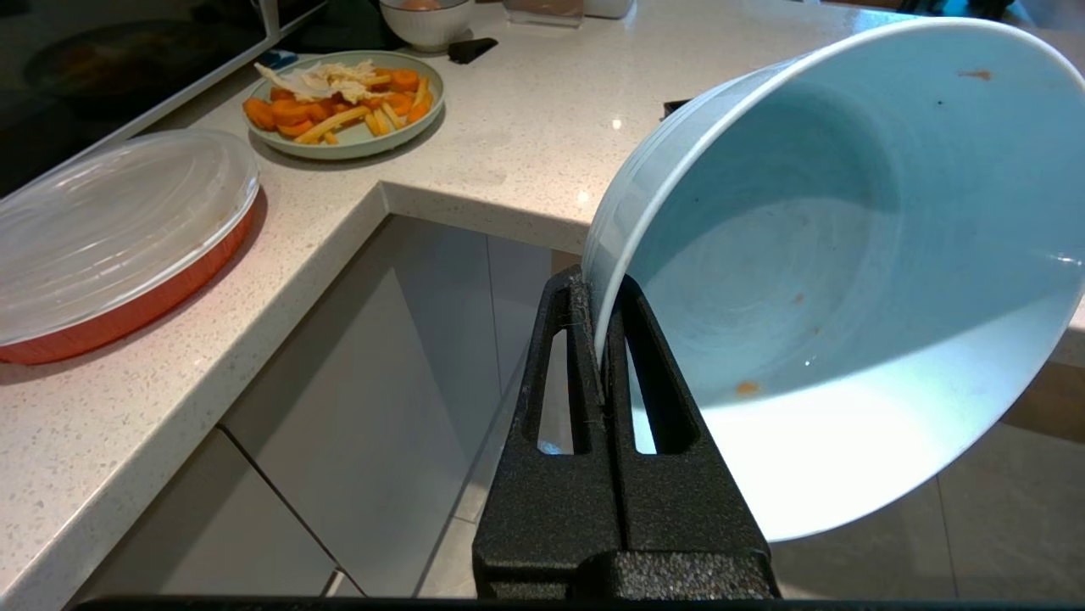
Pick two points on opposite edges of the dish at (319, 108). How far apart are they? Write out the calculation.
Physical size ≈ 18.8 cm
Endpoints: (246, 120), (442, 90)
Apparent size = √((442 - 246)² + (120 - 90)²) = 198 px
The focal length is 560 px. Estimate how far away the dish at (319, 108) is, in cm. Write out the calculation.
Depth = focal length · physical size / apparent size = 560 · 18.8 / 198 = 53.2 cm
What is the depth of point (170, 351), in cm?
36.5
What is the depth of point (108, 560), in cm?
34.4
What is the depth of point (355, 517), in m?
0.650
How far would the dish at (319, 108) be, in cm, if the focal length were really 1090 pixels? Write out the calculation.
Depth = focal length · physical size / apparent size = 1090 · 18.8 / 198 = 103.5 cm
